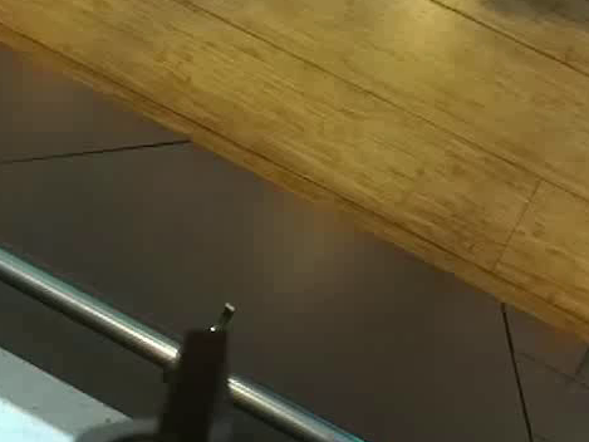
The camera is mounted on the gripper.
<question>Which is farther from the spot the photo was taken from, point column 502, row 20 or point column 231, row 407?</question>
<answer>point column 502, row 20</answer>
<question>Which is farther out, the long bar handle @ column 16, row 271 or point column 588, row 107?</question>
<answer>point column 588, row 107</answer>
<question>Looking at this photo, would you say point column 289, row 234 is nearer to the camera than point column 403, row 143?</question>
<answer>yes</answer>
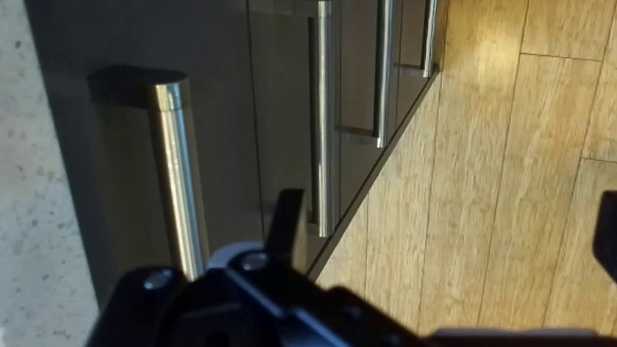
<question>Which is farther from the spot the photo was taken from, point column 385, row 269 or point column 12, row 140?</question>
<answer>point column 385, row 269</answer>
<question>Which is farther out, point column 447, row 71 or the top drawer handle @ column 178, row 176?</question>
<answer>point column 447, row 71</answer>
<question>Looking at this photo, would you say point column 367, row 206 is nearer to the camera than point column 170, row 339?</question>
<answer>no</answer>
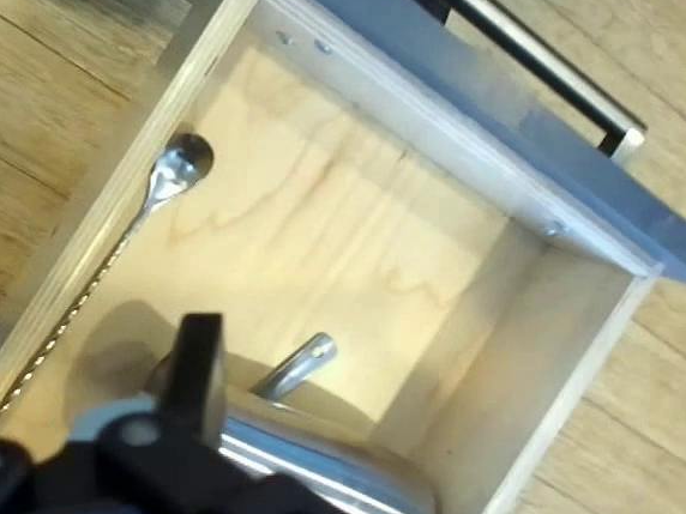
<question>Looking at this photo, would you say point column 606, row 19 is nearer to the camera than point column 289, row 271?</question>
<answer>no</answer>
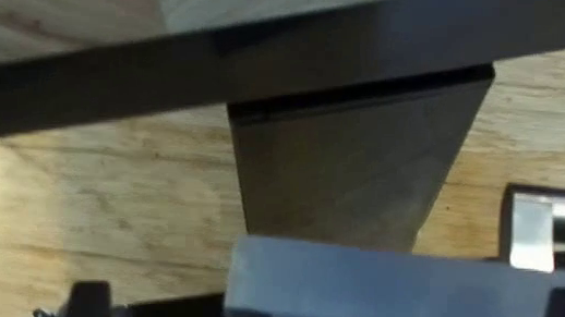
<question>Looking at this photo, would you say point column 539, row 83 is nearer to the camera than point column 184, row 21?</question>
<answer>no</answer>
